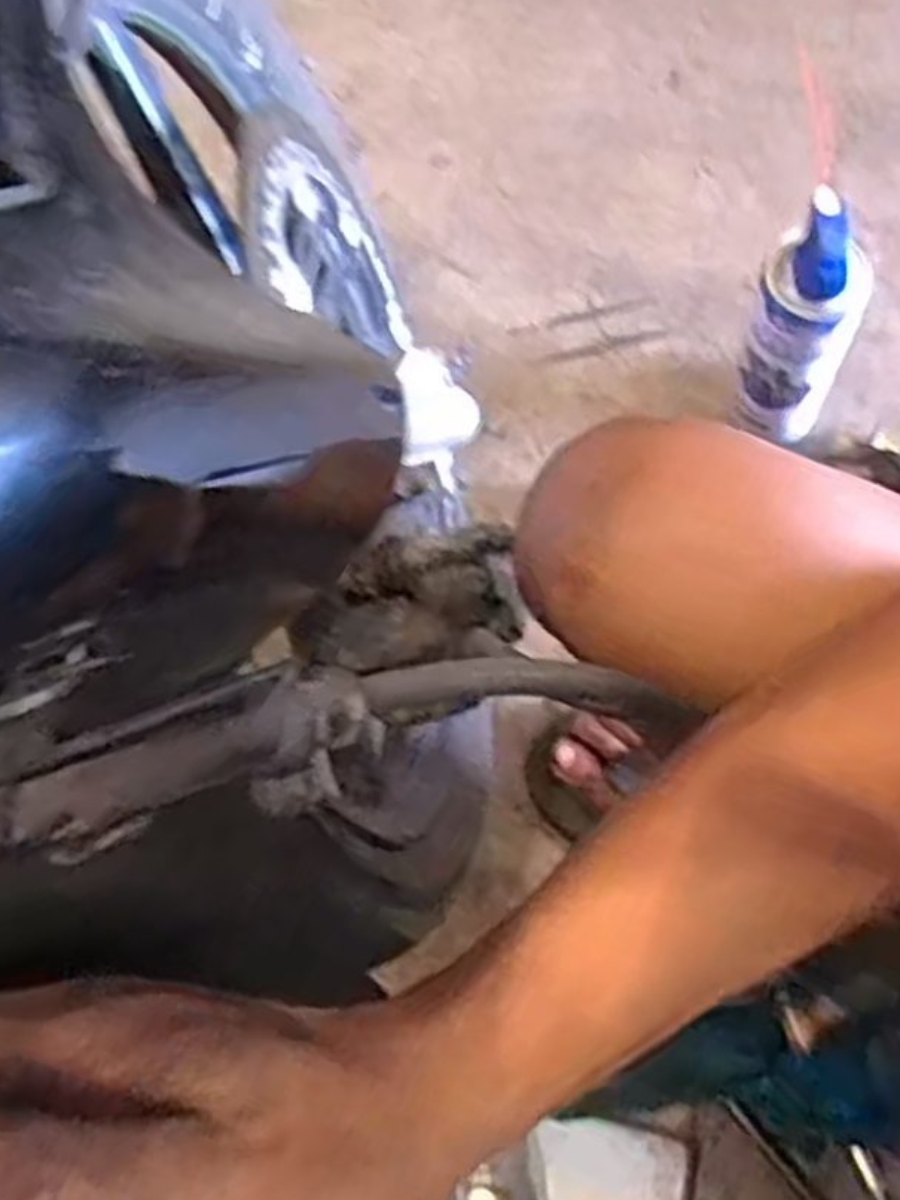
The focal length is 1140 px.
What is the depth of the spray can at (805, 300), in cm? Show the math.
Edge pixels: (848, 210), (747, 429)
Physical span: about 16.2 cm
Span in the image = sqrt((848 - 747)^2 + (429 - 210)^2) = 241 px
Depth = focal length * physical span / span in the image = 1140 * 16.2 / 241 = 76.6 cm
